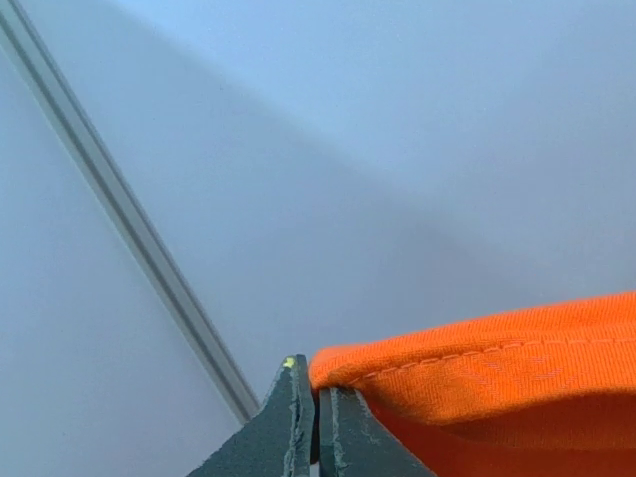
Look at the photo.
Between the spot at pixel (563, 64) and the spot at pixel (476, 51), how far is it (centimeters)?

9.5

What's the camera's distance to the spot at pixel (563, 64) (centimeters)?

70.5

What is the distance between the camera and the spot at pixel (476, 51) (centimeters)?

70.4

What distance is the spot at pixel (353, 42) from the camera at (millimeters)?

704

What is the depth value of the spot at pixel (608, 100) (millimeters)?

718

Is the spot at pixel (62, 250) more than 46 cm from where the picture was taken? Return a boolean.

True

